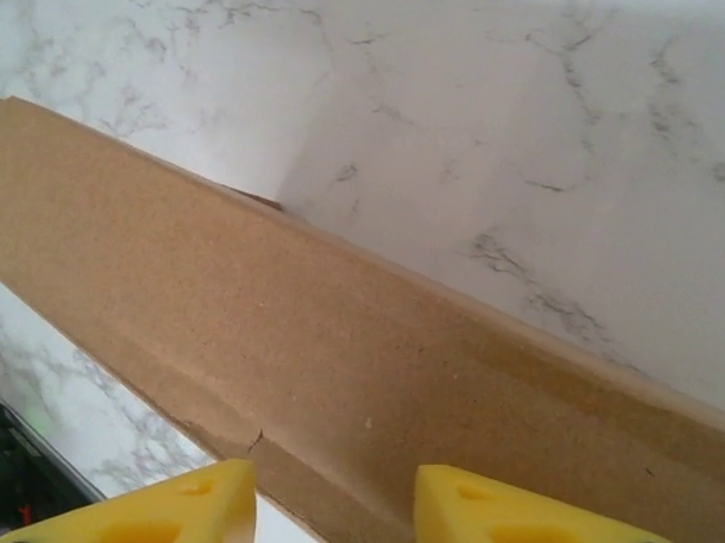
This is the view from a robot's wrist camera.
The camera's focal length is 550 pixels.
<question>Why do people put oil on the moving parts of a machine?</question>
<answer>Oil reduces friction, so the parts move smoothly and wear out more slowly.</answer>
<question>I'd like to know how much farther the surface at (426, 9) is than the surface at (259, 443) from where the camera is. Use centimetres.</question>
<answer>16.7</answer>
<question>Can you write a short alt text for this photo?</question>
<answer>A brown cardboard piece lies on a white marble-patterned surface, with two yellow gripper fingers at the bottom edge.</answer>
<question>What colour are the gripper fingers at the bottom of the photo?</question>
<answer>The gripper fingers are yellow.</answer>
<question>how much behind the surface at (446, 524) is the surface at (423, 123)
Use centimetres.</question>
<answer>20.7</answer>
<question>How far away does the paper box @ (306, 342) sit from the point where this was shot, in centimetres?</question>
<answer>11.3</answer>
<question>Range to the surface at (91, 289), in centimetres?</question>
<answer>14.4</answer>
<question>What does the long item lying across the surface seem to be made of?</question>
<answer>It seems to be made of cardboard.</answer>
